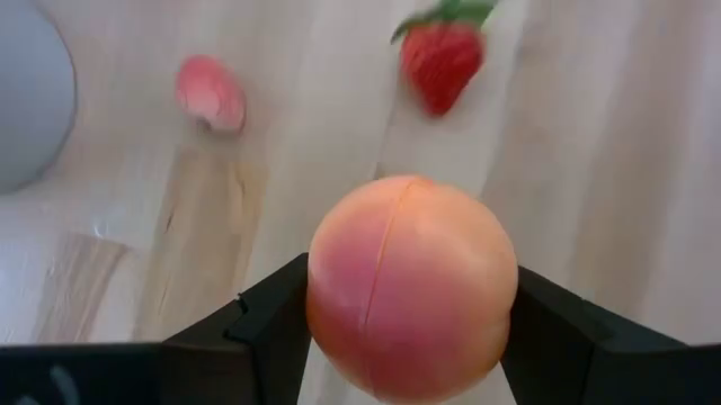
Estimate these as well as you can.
Of pixel (426, 47) and pixel (567, 165), the more distant from the viewpoint is pixel (567, 165).
Measured point to point, pixel (567, 165) and pixel (395, 204) are 11.5 centimetres apart.
Pixel (238, 133) and pixel (105, 114) are 6.0 centimetres apart.
Pixel (105, 114) sits 16.0 centimetres from the camera.
Pixel (395, 204) has a depth from the camera of 8.1 centimetres.
The Euclidean distance from pixel (426, 47) to pixel (678, 134) measures 12.2 centimetres.
